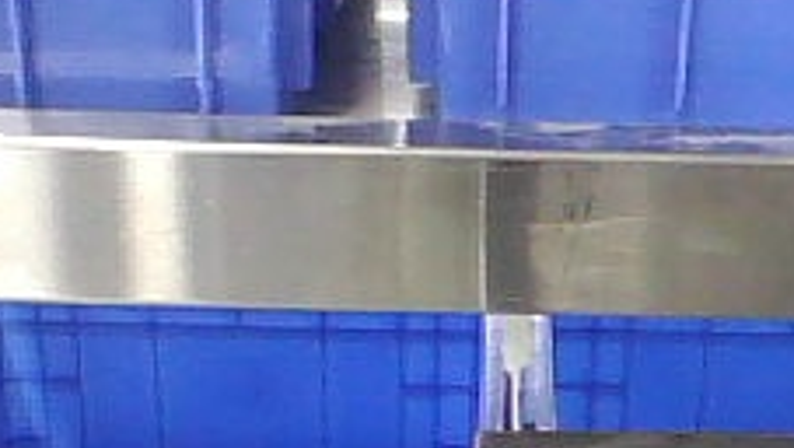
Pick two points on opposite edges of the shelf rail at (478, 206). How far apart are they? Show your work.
Real span ~ 5.7 cm
Opposite edges: (476, 310), (480, 149)
Apparent span = sqrt((480 - 476)**2 + (310 - 149)**2) = 161 px
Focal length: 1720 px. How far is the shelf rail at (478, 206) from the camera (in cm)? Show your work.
Distance from the camera = focal length * real span / apparent span = 1720 * 5.7 / 161 = 60.9 cm
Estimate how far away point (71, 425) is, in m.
1.47
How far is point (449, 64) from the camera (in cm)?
63.7
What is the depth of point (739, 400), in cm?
138.1
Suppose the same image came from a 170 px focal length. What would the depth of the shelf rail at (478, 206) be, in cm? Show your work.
Distance from the camera = focal length * real span / apparent span = 170 * 5.7 / 161 = 6.0 cm
